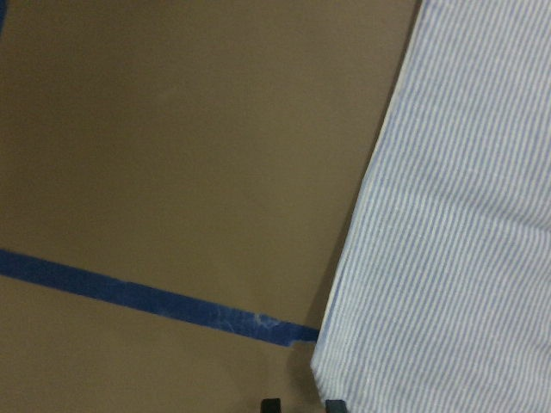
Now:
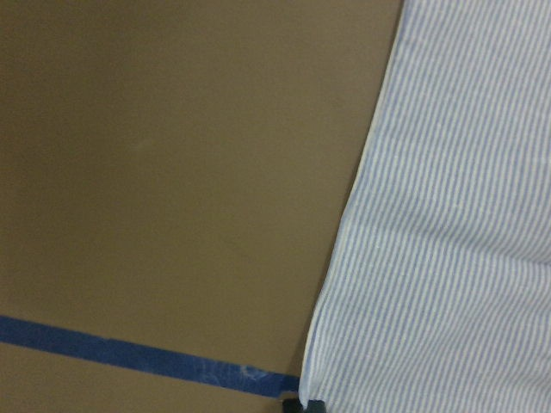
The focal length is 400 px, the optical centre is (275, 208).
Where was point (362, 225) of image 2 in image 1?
[380, 184]
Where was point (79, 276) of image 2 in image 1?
[102, 219]
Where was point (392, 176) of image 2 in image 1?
[412, 138]
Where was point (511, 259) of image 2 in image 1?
[523, 225]
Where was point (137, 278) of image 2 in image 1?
[159, 224]
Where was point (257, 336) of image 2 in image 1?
[273, 287]
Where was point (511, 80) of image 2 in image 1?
[532, 50]
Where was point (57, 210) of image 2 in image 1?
[83, 153]
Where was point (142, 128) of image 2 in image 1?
[170, 76]
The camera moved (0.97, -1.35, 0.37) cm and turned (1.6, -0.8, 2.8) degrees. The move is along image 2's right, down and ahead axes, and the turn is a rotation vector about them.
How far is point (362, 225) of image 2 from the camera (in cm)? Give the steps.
Match in image 1: (380, 184)
Lens distortion: small
With the camera's turn undone = (380, 184) rotated by (-1.6, 0.8, -2.8) degrees = (385, 190)
Shift in y = 190 − 225 = -35 px
Pixels from centre = 190 − 208 = -18 px
Depth = (focal length × move down − pixels from centre × move ahead) ÷ shift = (400 × (-1.35) − (-18) × 0.37) ÷ (-35) = (-540 − (-6.66)) ÷ (-35) = -533.34 ÷ (-35) = 15.2 cm
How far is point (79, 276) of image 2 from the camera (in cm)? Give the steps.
Match in image 1: (102, 219)
Lens distortion: small
With the camera's turn undone = (102, 219) rotated by (-1.6, 0.8, -2.8) degrees = (109, 238)
Shift in y = 238 − 276 = -38 px
Pixels from centre = 238 − 208 = 30 px
Depth = (focal length × move down − pixels from centre × move ahead) ÷ shift = (400 × (-1.35) − 30 × 0.37) ÷ (-38) = (-540 − 11.1) ÷ (-38) = -551.1 ÷ (-38) = 14.5 cm
